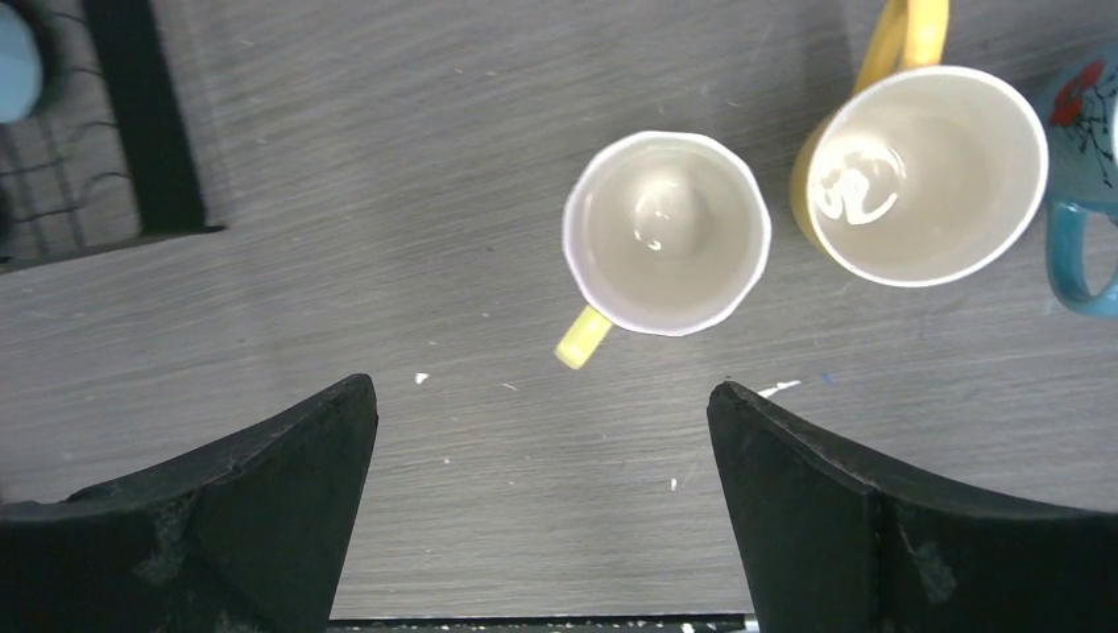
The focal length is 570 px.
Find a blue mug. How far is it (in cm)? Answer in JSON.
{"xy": [1088, 172], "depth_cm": 21.8}
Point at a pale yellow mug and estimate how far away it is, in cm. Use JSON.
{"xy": [666, 231], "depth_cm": 33.6}
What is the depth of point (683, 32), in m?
0.32
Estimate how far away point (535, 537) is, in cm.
40.4
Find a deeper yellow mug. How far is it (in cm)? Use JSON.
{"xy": [923, 172], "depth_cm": 28.2}
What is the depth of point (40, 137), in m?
0.42
